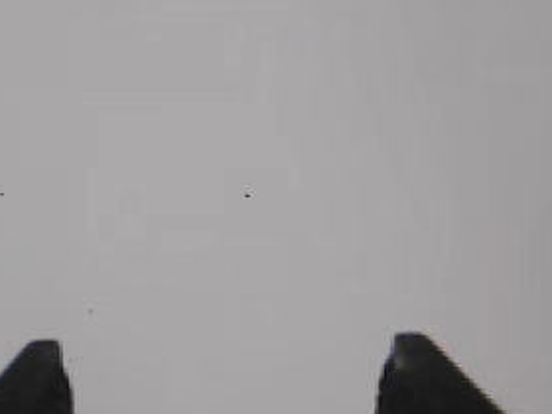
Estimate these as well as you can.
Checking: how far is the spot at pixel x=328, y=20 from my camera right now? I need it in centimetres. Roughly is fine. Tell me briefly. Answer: In camera coordinates, the spot at pixel x=328, y=20 has a depth of 46cm.
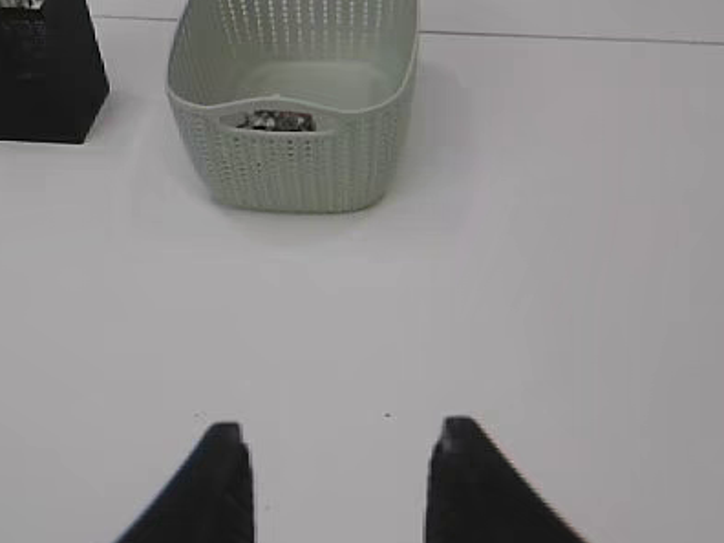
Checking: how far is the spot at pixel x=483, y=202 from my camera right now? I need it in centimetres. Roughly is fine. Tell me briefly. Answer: In camera coordinates, the spot at pixel x=483, y=202 has a depth of 59cm.
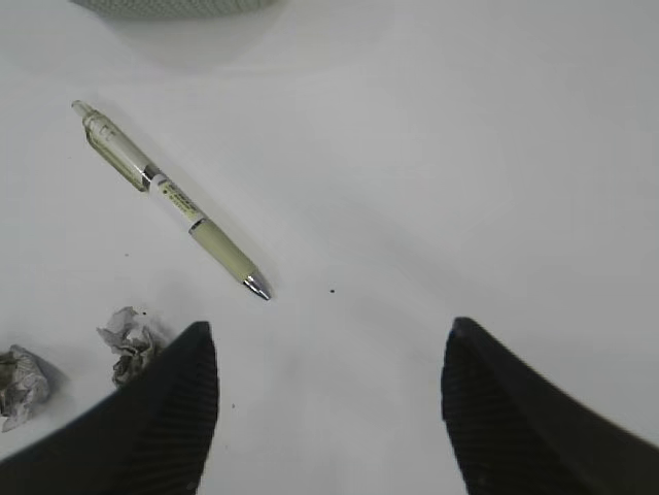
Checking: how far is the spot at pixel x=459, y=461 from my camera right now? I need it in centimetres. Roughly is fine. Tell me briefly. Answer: In camera coordinates, the spot at pixel x=459, y=461 has a depth of 11cm.
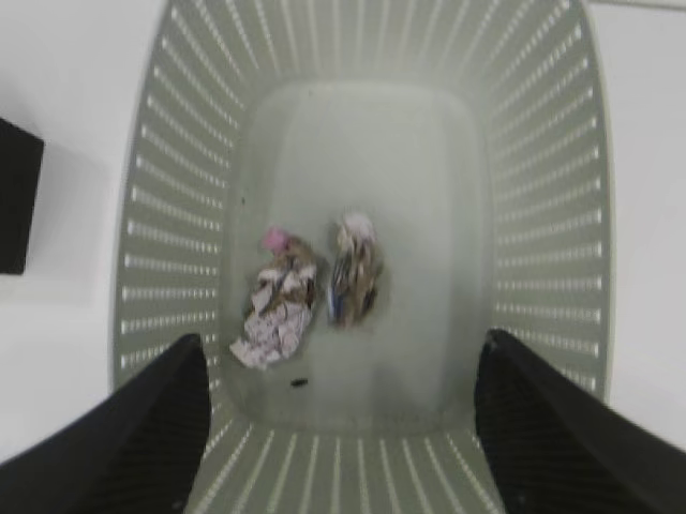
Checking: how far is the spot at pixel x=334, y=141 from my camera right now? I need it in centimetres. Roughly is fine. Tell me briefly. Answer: In camera coordinates, the spot at pixel x=334, y=141 has a depth of 27cm.
